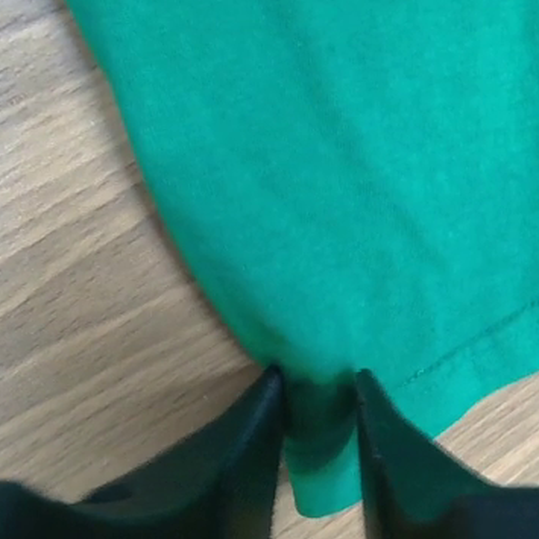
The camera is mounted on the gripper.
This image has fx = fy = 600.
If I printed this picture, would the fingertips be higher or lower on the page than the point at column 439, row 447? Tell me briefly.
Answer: In the picture, the fingertips appear higher than the point at column 439, row 447.
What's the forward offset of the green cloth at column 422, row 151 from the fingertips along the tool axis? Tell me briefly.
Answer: The green cloth at column 422, row 151: 1.6 inches.
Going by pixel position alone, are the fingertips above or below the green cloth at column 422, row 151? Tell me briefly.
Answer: The fingertips appear below the green cloth at column 422, row 151 in the picture.
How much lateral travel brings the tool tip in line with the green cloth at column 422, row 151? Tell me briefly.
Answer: Best guess: 1.0 inches right.
